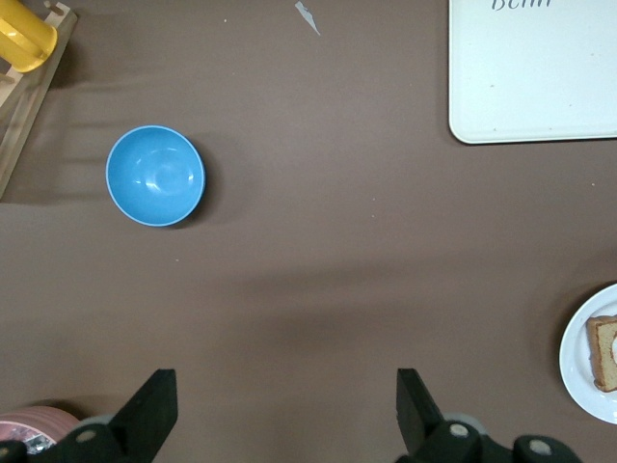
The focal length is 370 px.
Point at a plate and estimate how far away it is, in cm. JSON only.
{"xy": [596, 402], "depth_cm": 55.4}
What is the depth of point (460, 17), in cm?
50.9
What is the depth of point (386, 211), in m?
0.546
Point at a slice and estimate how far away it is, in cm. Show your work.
Location: (601, 327)
Endpoints: (601, 316), (601, 390)
Apparent size = 390 - 316 = 74 px
Physical size ≈ 11.2 cm
Depth = focal length × physical size / apparent size = 370 × 11.2 / 74 = 56.0 cm
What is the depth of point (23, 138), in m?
0.540
